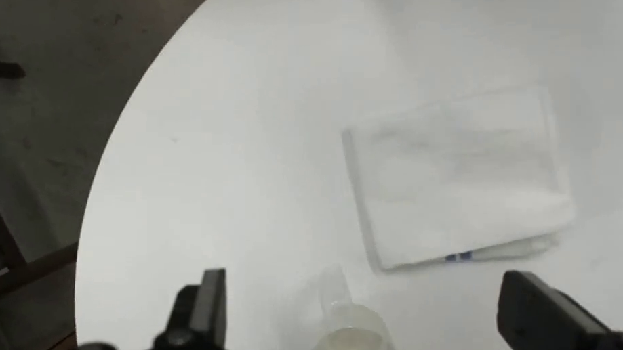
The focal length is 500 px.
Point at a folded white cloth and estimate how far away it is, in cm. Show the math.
Position in the image: (456, 181)
Edges: (444, 101), (474, 252)
Size in the image = sqrt((474 - 444)^2 + (252 - 101)^2) = 154 px
True size: about 14.1 cm
Distance from the camera = focal length * true size / size in the image = 500 * 14.1 / 154 = 45.8 cm
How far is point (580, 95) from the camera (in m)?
0.443
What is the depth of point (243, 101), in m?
0.500
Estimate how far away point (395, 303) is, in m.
0.507
